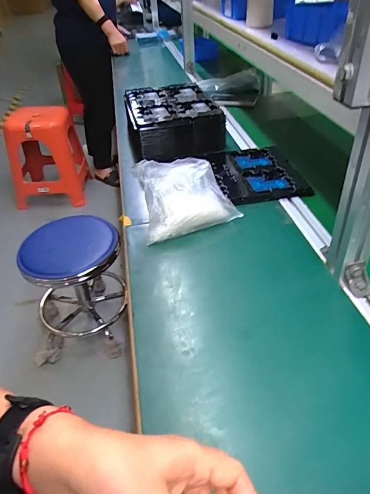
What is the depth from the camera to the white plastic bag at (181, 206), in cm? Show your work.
Opposite edges: (147, 243), (243, 215)
Actual size parallel to the image plane ≈ 17.9 cm
Size in the image = √((243 - 147)² + (243 - 215)²) = 100 px
Focal length ≈ 360 px
Distance from the camera = focal length · actual size / size in the image = 360 · 17.9 / 100 = 64.4 cm
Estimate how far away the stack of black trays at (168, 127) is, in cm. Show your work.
Opposite edges: (127, 123), (226, 123)
Actual size parallel to the image plane ≈ 25.7 cm
Size in the image = 226 - 127 = 99 px
Distance from the camera = focal length · actual size / size in the image = 360 · 25.7 / 99 = 93.5 cm
